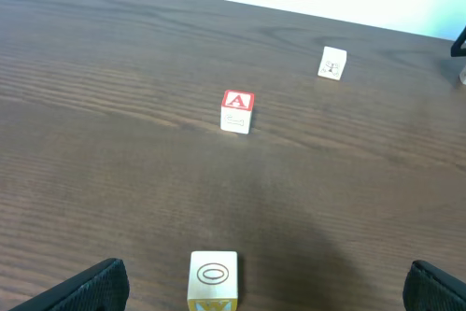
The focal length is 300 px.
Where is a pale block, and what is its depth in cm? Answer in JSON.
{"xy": [332, 62], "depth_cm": 39.4}
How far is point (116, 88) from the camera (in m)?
0.34
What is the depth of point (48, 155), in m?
0.27
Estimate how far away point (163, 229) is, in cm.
23.5
